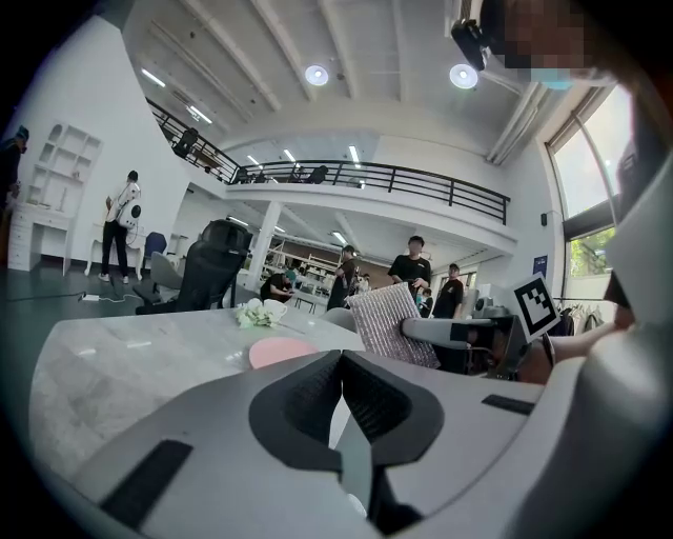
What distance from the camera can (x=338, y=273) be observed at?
256.8 centimetres

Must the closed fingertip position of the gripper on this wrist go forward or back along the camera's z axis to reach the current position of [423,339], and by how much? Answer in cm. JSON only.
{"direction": "forward", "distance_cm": 4.9}

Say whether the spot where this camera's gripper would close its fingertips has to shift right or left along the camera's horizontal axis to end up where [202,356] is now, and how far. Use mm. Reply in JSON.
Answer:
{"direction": "left", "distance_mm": 399}

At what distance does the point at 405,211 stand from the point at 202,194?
5.110 metres

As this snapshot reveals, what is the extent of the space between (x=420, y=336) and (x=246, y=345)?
1.825 feet

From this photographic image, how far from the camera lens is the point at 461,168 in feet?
8.797

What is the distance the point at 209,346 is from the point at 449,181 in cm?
425.1

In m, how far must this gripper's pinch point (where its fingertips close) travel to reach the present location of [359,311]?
0.083

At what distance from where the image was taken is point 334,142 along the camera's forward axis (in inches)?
136.87

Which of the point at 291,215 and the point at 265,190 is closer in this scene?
the point at 265,190

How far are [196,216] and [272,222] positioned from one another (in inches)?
97.06

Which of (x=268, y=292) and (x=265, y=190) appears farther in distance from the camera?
(x=265, y=190)

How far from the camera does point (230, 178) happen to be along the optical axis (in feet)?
12.985

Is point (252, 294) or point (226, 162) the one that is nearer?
point (252, 294)

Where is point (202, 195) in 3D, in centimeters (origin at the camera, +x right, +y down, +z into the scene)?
(-375.6, -211.7, 329.2)

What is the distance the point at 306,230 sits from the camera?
5098 millimetres

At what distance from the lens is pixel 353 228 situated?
14.750 ft

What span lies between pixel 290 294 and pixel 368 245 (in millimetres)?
3357

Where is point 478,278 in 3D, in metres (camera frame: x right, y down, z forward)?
(3.480, 0.149, 3.224)

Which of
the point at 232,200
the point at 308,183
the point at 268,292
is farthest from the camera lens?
the point at 232,200

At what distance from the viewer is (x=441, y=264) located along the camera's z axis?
5.000m

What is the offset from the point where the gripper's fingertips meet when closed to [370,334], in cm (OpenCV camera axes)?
(2.9, 2.0, 7.0)

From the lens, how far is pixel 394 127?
283.7cm

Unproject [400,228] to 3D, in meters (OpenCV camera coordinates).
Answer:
(1.487, -1.072, 3.696)

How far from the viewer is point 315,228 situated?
5137mm

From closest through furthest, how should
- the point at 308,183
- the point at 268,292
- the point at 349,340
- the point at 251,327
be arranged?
the point at 251,327 < the point at 349,340 < the point at 268,292 < the point at 308,183

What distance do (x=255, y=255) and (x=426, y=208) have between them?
12.347 ft
